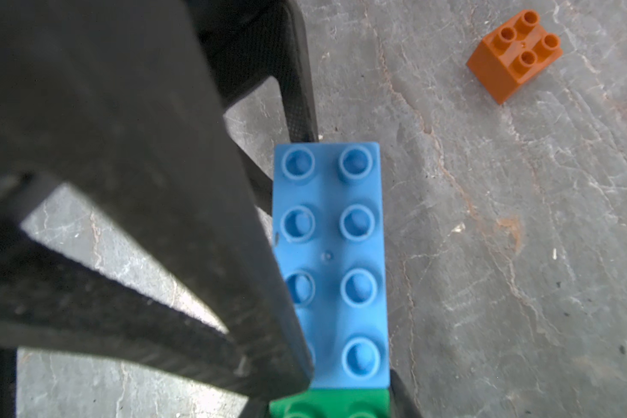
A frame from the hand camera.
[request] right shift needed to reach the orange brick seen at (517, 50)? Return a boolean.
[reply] True
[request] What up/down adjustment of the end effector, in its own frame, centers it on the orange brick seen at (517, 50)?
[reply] 9.6 cm up.
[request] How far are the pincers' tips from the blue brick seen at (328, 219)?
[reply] Approximately 5.3 cm.
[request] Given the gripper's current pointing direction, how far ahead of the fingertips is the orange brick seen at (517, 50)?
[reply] Approx. 11.6 cm.
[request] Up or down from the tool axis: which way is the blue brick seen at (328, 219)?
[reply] Up.
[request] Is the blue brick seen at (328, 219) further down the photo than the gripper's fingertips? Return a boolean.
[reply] False.
